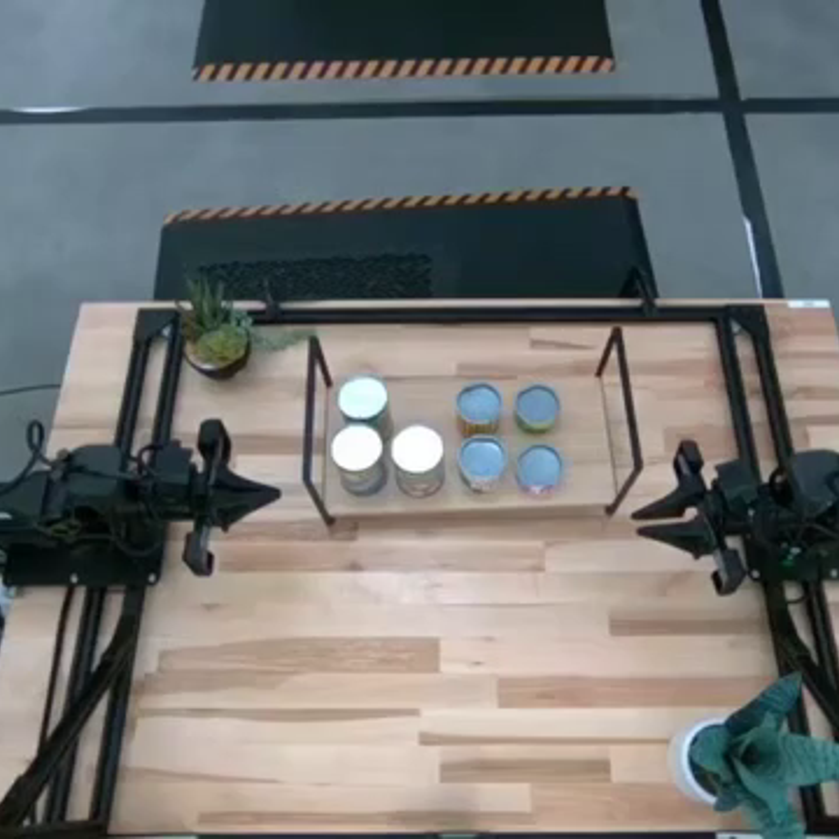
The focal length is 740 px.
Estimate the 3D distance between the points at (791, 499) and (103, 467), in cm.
74.2
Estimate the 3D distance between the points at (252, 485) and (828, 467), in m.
0.639
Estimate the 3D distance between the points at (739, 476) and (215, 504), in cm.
58.2
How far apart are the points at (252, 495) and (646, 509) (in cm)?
46.1
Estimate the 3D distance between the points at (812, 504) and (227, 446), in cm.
68.9
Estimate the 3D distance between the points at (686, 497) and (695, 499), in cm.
1.5
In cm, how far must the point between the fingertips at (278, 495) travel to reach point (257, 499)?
2.6
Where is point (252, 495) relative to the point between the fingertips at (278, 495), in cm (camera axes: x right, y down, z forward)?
-2.8, -0.1, -1.1
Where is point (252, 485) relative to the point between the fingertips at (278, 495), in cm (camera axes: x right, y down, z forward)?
-2.9, -1.1, -0.4
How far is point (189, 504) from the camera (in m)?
0.846
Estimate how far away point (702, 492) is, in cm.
86.6
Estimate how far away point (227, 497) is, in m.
0.861
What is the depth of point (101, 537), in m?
0.902
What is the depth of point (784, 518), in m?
0.844
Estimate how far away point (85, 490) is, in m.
0.777
